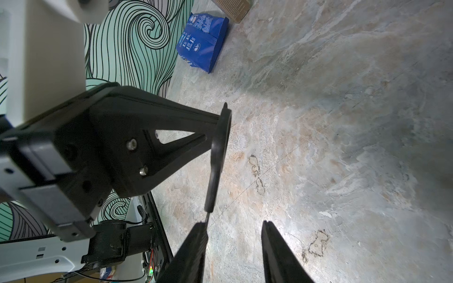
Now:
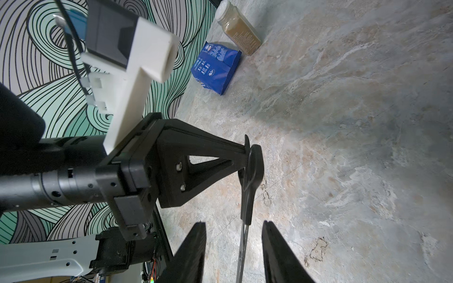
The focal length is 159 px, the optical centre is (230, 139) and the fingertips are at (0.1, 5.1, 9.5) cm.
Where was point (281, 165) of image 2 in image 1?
[276, 148]
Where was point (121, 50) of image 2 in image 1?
out of view
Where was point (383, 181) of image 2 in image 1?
[400, 162]
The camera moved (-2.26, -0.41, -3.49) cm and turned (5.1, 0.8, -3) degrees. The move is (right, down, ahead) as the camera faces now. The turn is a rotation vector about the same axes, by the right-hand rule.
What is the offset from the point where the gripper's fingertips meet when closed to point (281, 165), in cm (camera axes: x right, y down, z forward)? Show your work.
Same point in image 1: (276, 148)
Lens distortion: small
With the camera's turn undone = (276, 148) rotated by (-5.1, -0.8, 3) degrees = (273, 165)
Shift in x = 273 − 281 = -8 px, too small to triangulate
Estimated depth ≈ 24.6 cm
Right of the camera ≈ 7.9 cm
Down from the camera ≈ 3.8 cm
From the fingertips = (right, down, depth) − fingertips = (7.9, 3.8, 24.6) − (0.1, 5.1, 9.5) = (7.8, -1.3, 15.1) cm
Between the fingers? no
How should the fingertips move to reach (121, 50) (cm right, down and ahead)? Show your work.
Same point in image 1: out of view, so can't triangulate
Estimated depth ≈ 10.2 cm
Right of the camera ≈ -7.0 cm
Down from the camera ≈ -5.3 cm
From the fingertips = (right, down, depth) − fingertips = (-7.0, -5.3, 10.2) − (0.1, 5.1, 9.5) = (-7.1, -10.4, 0.7) cm
Between the fingers? no
